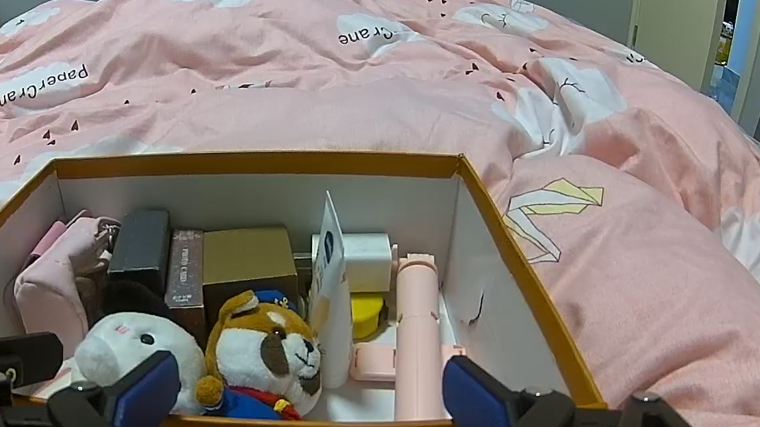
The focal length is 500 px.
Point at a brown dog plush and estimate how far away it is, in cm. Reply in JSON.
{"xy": [268, 351], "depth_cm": 25.5}
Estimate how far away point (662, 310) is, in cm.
22.3
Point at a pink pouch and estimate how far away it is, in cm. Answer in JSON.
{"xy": [50, 291], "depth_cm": 25.2}
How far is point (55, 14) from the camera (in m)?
0.999
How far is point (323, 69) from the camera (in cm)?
68.7
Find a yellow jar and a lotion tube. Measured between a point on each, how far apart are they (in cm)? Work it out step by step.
Yellow jar: at (367, 314), depth ≈ 34.5 cm
Lotion tube: at (331, 304), depth ≈ 27.3 cm
Offset across the image ≈ 3.2 cm
Depth offset = 34.5 - 27.3 = 7.2 cm
Distance = sqrt(offset across the image^2 + depth offset^2) = sqrt(3.2^2 + 7.2^2) = 7.9 cm
